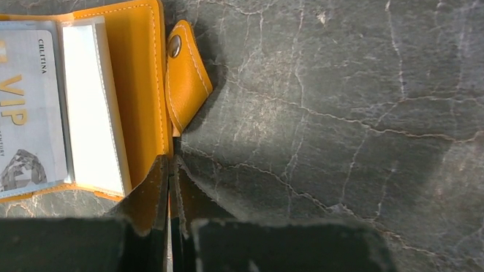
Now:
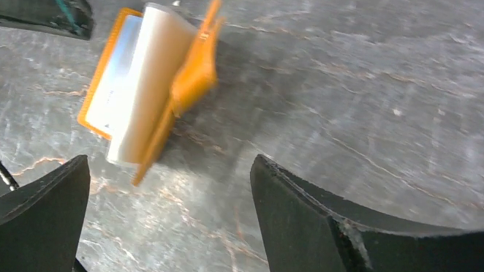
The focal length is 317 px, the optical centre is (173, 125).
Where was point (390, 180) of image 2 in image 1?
[344, 129]
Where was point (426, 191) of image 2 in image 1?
[404, 130]
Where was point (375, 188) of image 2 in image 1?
[326, 147]
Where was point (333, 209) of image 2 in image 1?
on the gripper
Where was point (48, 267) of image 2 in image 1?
on the gripper
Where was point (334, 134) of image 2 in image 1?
[249, 85]
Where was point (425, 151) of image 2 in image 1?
[384, 65]
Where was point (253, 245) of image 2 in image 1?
hidden
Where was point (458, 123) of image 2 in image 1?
out of view
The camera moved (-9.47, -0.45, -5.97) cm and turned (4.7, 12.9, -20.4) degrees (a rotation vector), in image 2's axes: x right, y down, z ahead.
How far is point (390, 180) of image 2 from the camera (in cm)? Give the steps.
In image 1: (344, 129)
Lens distortion: small
Without the rotation = (344, 129) rotated by (-4.7, -12.9, 20.4) degrees = (248, 196)
Shift in x = 248 - 390 = -142 px
Pixels from centre = 248 - 173 = 75 px
Depth = (focal length * move right - pixels from centre * move ahead) / shift = (317 * (-9.47) - 75 * (-5.97)) / (-142) = (-3001.99 - (-447.75)) / (-142) = -2554.24 / (-142) = 18.0 cm
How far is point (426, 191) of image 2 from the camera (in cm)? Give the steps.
In image 1: (404, 130)
Lens distortion: small
Without the rotation = (404, 130) rotated by (-4.7, -12.9, 20.4) degrees = (294, 214)
Shift in x = 294 - 426 = -132 px
Pixels from centre = 294 - 173 = 121 px
Depth = (focal length * move right - pixels from centre * move ahead) / shift = (317 * (-9.47) - 121 * (-5.97)) / (-132) = (-3001.99 - (-722.37)) / (-132) = -2279.62 / (-132) = 17.3 cm
